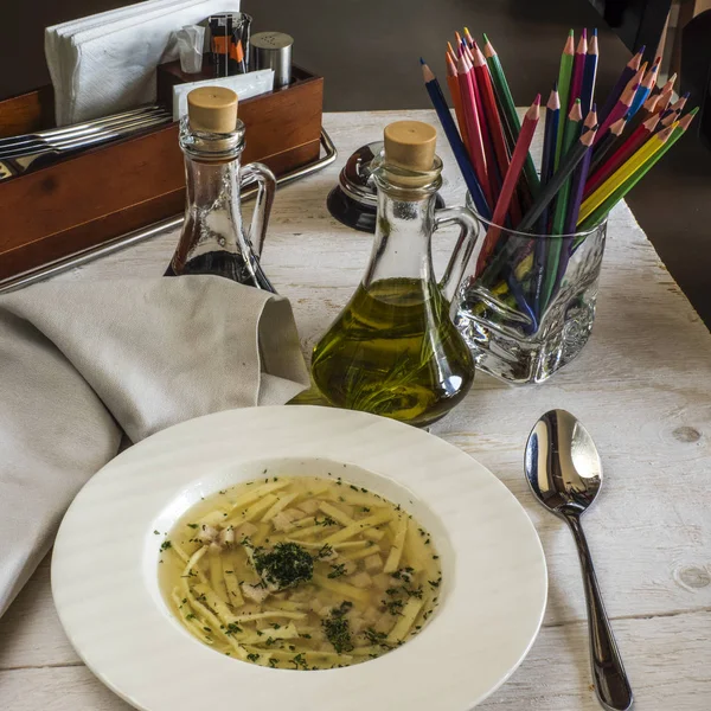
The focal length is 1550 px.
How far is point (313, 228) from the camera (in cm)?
117.0
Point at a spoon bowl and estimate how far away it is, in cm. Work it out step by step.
Pixel: (563, 463)
Edges: (551, 410), (572, 512)
Apparent size = √((572 − 551)² + (512 − 410)²) = 104 px
Physical size ≈ 6.2 cm
Distance = focal length × physical size / apparent size = 1550 × 6.2 / 104 = 92.4 cm
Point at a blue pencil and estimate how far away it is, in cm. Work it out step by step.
Pixel: (455, 140)
Edges: (421, 58), (487, 218)
Apparent size = √((487 − 421)² + (218 − 58)²) = 173 px
Physical size ≈ 10.8 cm
Distance = focal length × physical size / apparent size = 1550 × 10.8 / 173 = 96.8 cm
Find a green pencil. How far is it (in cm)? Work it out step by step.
Pixel: (561, 205)
Edges: (542, 312), (577, 98)
Apparent size = √((577 − 542)² + (312 − 98)²) = 217 px
Physical size ≈ 13.1 cm
Distance = focal length × physical size / apparent size = 1550 × 13.1 / 217 = 93.6 cm
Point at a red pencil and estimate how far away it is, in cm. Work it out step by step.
Pixel: (510, 184)
Edges: (479, 271), (538, 96)
Apparent size = √((538 − 479)² + (271 − 96)²) = 185 px
Physical size ≈ 11.1 cm
Distance = focal length × physical size / apparent size = 1550 × 11.1 / 185 = 93.0 cm
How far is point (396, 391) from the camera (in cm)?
94.4
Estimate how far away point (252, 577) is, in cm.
83.7
